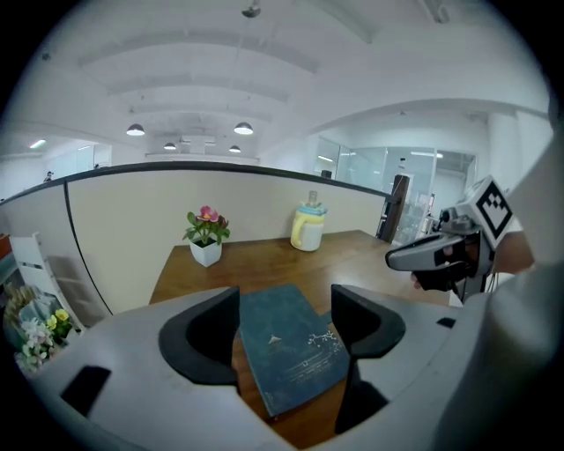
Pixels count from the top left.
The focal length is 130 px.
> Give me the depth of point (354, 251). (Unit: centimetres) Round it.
52 cm
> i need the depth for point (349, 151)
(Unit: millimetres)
3787 mm
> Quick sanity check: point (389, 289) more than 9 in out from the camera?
Yep
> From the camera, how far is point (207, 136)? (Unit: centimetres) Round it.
431 cm
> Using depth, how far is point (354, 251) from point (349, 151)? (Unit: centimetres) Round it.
447 cm
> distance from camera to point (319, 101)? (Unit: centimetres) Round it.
214 cm
